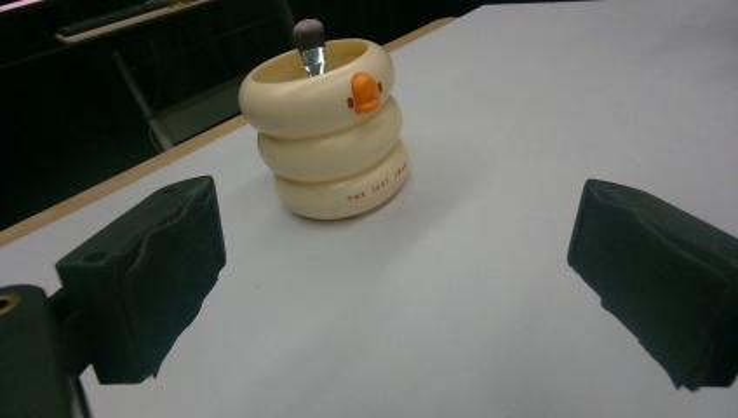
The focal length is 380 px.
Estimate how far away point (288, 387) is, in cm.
17.3
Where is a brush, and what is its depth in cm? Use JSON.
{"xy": [308, 30], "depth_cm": 26.7}
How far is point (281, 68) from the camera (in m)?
0.274
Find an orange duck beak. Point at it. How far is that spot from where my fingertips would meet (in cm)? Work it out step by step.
Where the fingertips would meet: at (402, 215), depth ≈ 11.2 cm
Orange duck beak: at (364, 101), depth ≈ 21.5 cm
Forward = object depth − fingertip depth = 21.5 − 11.2 = 10.3 cm
Right of the fingertips ≈ -1.2 cm
Down from the fingertips ≈ -6.3 cm
Distance = √(forward² + right² + down²) = √(10.3² + (-1.2)² + (-6.3)²) = 12.1 cm
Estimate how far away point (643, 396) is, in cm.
14.1
